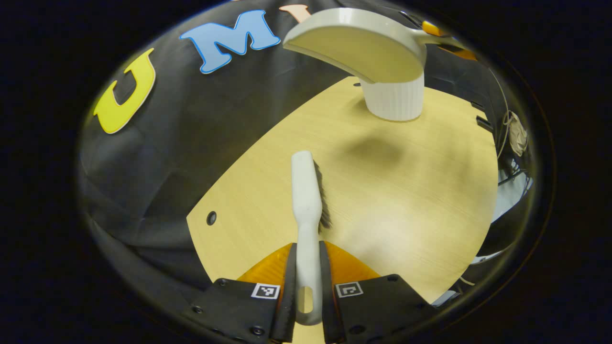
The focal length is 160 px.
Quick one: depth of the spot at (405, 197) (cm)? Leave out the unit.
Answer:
23.9
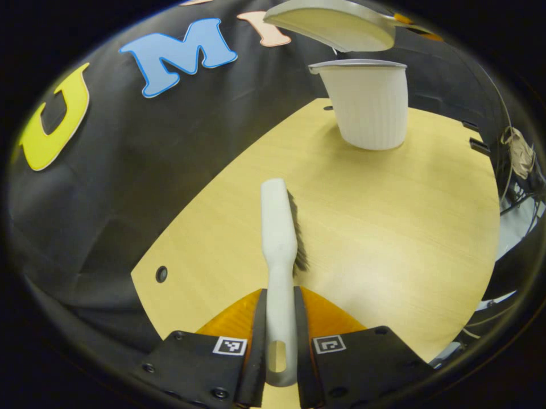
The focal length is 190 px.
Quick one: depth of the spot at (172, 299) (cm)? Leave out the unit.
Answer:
28.9
